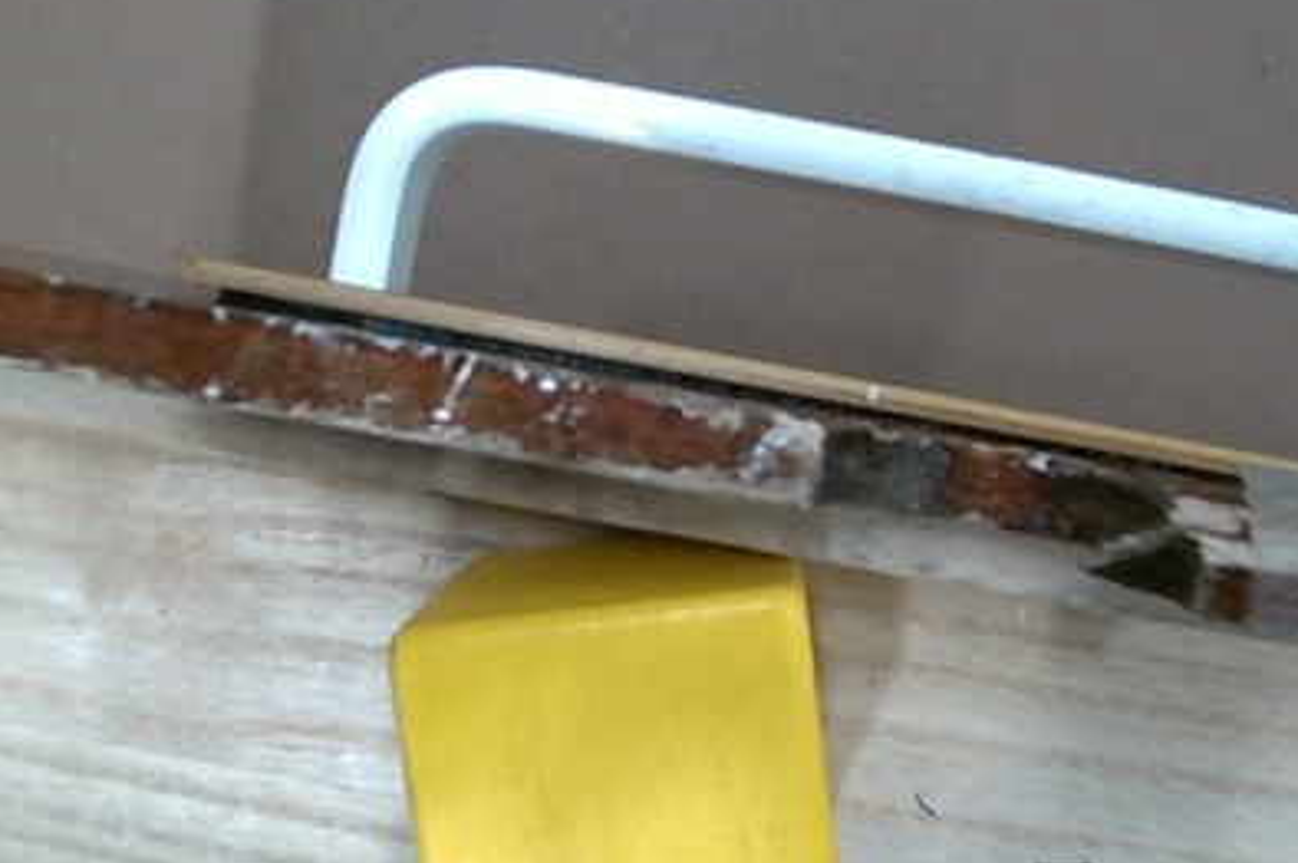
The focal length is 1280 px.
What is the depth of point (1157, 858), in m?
0.199
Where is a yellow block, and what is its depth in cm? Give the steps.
Pixel: (607, 703)
Edges: (410, 803), (822, 755)
Size in pixels = √((822 - 410)² + (803 - 755)²) = 415 px
Actual size ≈ 4.7 cm
Depth = focal length × actual size / size in pixels = 1280 × 4.7 / 415 = 14.5 cm
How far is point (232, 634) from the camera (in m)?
0.195
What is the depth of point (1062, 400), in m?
0.308
